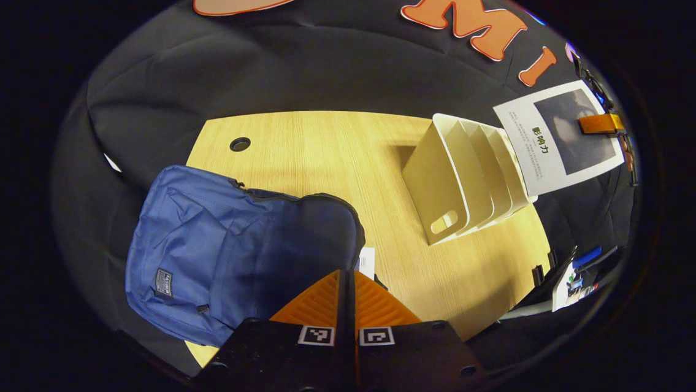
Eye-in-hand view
Q1. Range to the spot at pixel (217, 79)?
A1. Depth: 12.7 in.

Q2. Depth reading at the schoolbag at (221, 253)?
A2. Somewhere near 9.6 in.

Q3. the depth at the spot at pixel (489, 177)?
A3. 15.0 in.

Q4. Which sits in front relative to the camera, the spot at pixel (384, 173) or the spot at pixel (441, 301)?
A4. Pretty sure it's the spot at pixel (441, 301).

Q5. Under 30 in from the camera, the table at (332, 155)? Return a boolean.
A5. True

Q6. distance from camera to the spot at pixel (290, 97)?
A6. About 18.6 in.

